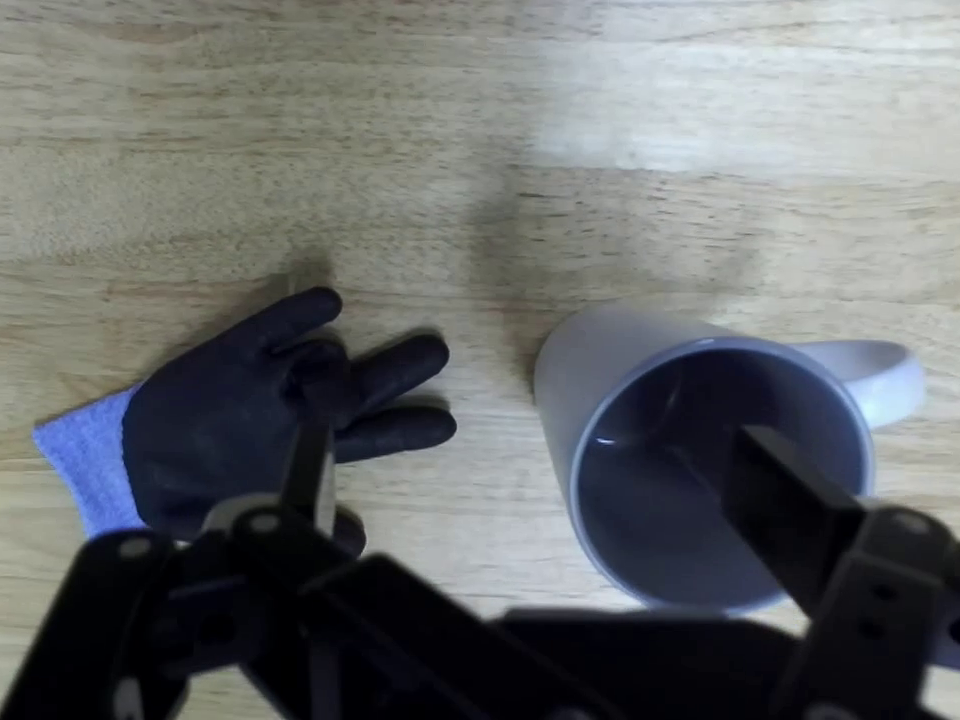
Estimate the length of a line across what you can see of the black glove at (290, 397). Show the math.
Real size: about 15.6 cm
Opposite edges: (124, 462), (441, 340)
Apparent size = sqrt((441 - 124)^2 + (462 - 340)^2) = 340 px
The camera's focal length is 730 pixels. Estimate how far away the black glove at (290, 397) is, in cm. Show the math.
Distance from the camera = focal length * real size / apparent size = 730 * 15.6 / 340 = 33.5 cm
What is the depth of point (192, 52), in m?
0.309
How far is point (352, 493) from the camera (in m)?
0.350
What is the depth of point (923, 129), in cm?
30.1
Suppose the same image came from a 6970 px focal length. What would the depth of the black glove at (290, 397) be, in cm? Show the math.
Distance from the camera = focal length * real size / apparent size = 6970 * 15.6 / 340 = 319.8 cm
